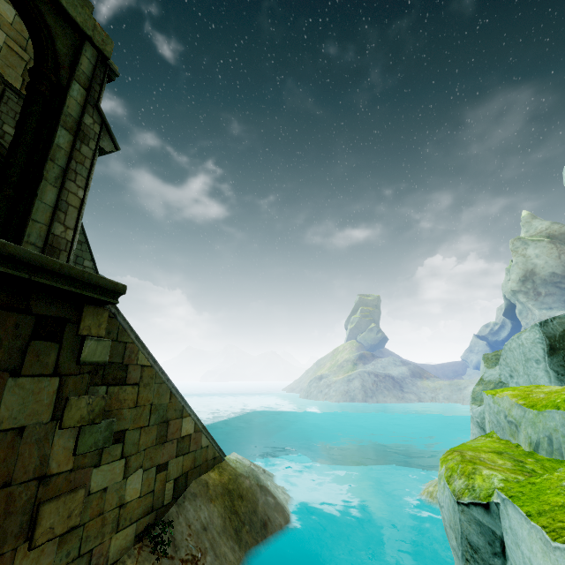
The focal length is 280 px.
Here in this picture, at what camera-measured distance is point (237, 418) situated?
216ft

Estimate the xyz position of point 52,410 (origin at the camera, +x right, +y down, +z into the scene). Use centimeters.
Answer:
(-312, 173, 383)

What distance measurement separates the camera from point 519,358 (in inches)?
277

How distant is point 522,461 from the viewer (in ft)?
12.9

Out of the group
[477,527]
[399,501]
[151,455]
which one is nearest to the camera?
[477,527]

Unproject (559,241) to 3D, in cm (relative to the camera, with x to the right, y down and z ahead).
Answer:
(4632, -687, 4728)

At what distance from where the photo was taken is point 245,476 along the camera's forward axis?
7.48 m

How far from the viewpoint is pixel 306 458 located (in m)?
14.7

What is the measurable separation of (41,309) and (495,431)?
820 cm

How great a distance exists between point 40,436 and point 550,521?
5.48 metres

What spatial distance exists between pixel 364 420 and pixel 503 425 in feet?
111

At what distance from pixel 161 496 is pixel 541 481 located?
19.9ft

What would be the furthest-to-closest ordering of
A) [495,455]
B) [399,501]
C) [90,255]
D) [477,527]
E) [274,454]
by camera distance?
[274,454] → [90,255] → [399,501] → [495,455] → [477,527]

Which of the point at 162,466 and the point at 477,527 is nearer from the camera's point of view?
the point at 477,527

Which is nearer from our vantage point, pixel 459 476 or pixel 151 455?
pixel 459 476

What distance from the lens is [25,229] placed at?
18.4 ft

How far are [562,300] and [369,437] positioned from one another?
126 feet

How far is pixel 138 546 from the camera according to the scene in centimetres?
487

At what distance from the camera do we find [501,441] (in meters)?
5.18

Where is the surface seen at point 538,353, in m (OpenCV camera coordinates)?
(5.94, 1.65, 6.56)

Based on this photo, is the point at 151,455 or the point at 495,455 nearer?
the point at 495,455

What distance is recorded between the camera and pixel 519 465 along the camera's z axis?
372 centimetres

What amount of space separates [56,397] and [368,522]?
914 centimetres
